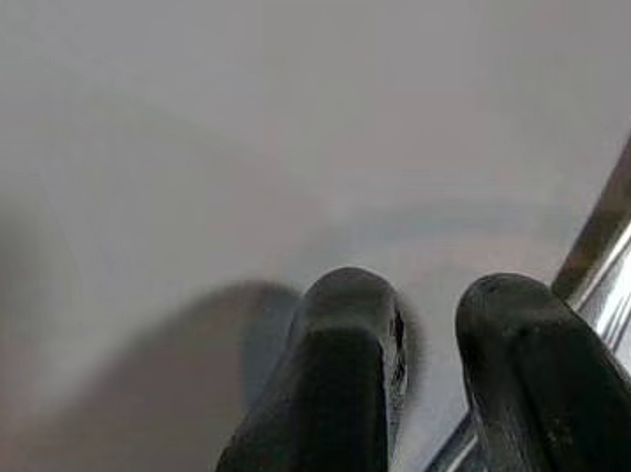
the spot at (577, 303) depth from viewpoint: 113mm.
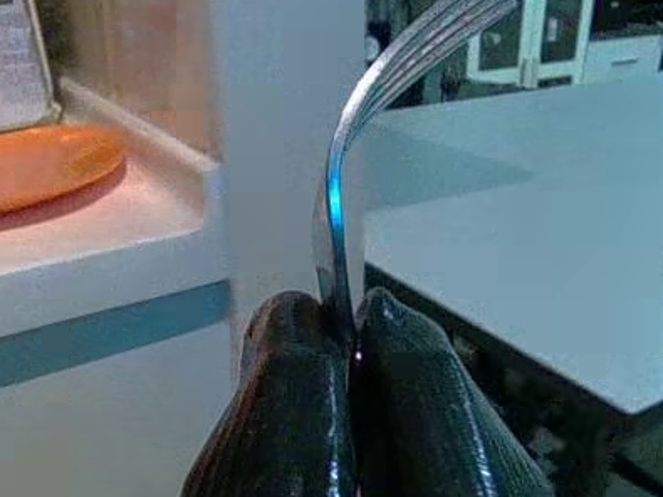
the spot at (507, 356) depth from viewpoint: 413mm.
